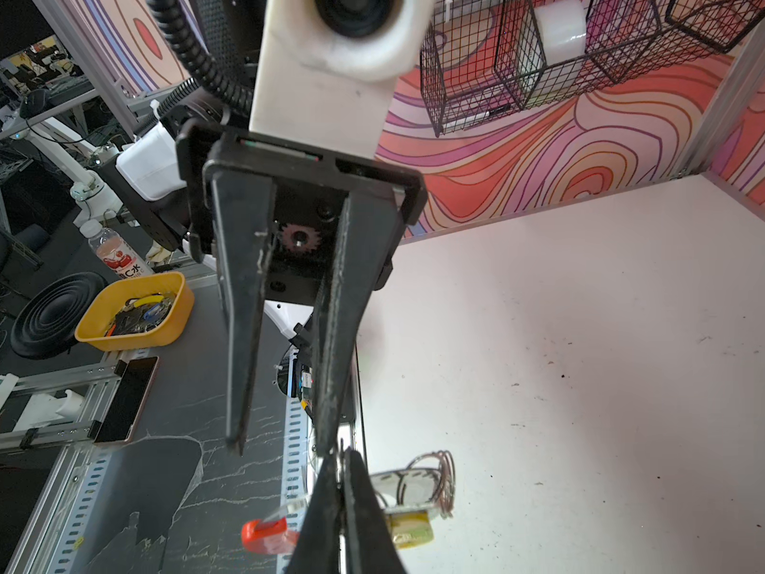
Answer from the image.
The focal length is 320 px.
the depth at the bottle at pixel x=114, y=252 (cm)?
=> 76.2 cm
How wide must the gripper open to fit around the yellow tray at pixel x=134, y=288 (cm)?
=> 25.7 cm
